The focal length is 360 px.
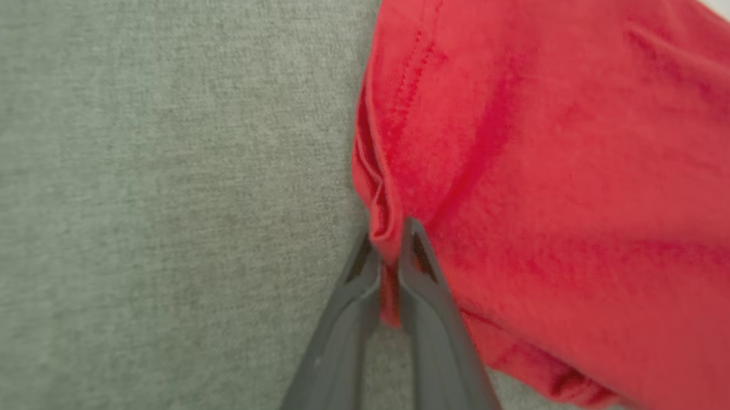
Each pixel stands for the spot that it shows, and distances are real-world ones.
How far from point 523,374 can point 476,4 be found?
11.0 centimetres

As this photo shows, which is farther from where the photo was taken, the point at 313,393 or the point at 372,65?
the point at 372,65

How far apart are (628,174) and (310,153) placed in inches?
3.74

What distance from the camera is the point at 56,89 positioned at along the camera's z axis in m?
0.089

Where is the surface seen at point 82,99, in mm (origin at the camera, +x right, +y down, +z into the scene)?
(-70, -26, 89)

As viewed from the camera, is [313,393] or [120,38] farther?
[120,38]

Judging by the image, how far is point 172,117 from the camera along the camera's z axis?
9.0 centimetres

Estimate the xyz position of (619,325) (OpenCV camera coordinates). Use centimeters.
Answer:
(6.8, 3.3, 9.3)

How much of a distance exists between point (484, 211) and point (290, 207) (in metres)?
0.050

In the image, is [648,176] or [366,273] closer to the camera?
[366,273]

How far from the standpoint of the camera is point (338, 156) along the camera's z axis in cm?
9.2

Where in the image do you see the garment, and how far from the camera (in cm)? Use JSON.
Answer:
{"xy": [616, 193], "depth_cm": 10.1}

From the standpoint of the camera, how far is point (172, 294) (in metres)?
0.082

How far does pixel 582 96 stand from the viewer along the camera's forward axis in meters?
0.108

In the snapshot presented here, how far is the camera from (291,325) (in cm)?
8.3

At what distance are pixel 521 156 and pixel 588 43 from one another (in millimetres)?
51

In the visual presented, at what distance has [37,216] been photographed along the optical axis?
0.271 feet

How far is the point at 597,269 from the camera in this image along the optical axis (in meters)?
0.096
